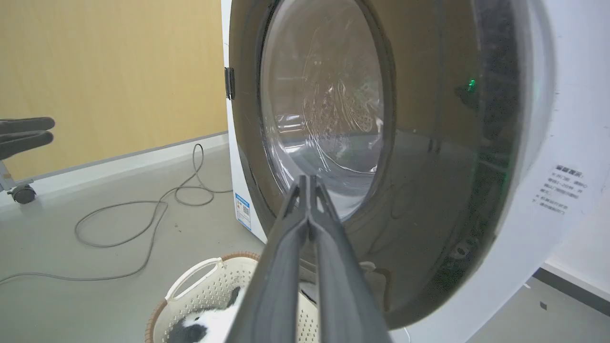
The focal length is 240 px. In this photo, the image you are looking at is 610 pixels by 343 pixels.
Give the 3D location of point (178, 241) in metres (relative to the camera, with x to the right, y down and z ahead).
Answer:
(-0.380, 0.217, 0.698)

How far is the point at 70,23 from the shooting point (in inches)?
26.42

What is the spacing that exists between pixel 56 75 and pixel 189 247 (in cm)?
70.0

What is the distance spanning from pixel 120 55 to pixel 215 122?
456 millimetres

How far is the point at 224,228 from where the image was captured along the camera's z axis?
75.9 centimetres

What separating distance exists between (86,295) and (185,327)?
1.085 feet

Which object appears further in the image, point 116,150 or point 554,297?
point 116,150

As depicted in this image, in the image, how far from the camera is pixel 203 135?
1159 millimetres

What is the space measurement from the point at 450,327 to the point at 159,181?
103.2 cm

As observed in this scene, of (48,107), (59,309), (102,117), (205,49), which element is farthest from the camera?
(205,49)

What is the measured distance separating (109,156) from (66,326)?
0.659 metres

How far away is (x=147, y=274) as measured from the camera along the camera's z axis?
60.0 centimetres

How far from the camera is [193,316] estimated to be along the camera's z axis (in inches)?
17.20

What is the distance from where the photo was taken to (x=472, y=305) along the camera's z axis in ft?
1.049

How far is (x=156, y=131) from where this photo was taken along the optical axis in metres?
1.000

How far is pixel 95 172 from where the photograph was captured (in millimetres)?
902

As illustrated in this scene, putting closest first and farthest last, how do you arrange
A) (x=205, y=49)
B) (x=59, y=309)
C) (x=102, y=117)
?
1. (x=59, y=309)
2. (x=102, y=117)
3. (x=205, y=49)

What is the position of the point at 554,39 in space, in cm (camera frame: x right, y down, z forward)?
(21.6, -11.3, 18.6)

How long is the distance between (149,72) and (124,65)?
0.084 metres

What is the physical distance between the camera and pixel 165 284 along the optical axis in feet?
1.908

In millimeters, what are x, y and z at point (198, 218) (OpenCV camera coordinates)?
(-359, 166, 787)

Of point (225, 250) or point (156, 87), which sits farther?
point (156, 87)

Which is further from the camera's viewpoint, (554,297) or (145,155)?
(145,155)
